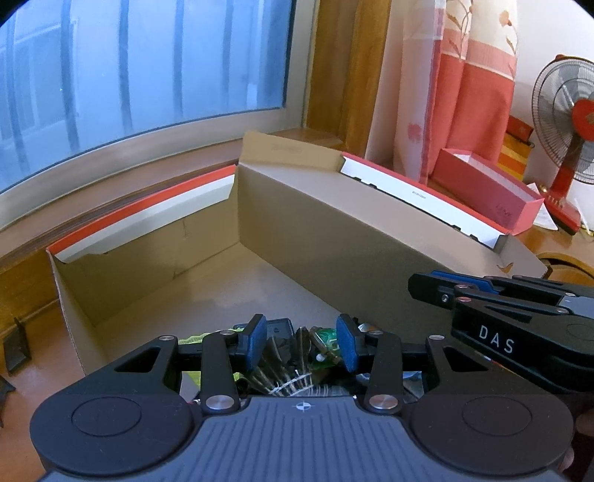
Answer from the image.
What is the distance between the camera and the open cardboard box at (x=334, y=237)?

27.5 cm

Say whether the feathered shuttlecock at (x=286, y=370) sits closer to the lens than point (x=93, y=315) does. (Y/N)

Y

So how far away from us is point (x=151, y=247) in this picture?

27.7 cm

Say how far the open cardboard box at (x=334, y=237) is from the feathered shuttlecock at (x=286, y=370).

13.6 cm

